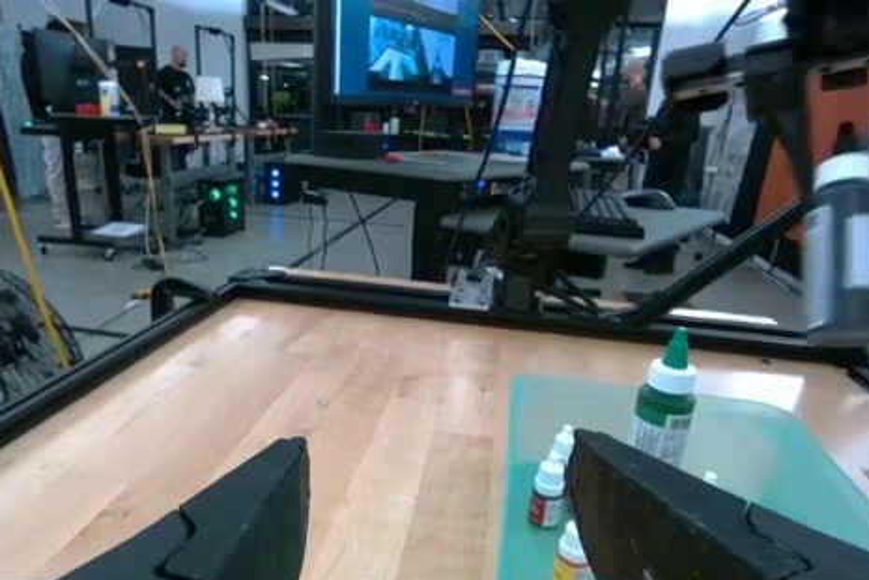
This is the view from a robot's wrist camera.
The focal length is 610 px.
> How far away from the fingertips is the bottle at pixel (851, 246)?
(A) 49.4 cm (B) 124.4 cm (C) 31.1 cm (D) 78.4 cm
(C)
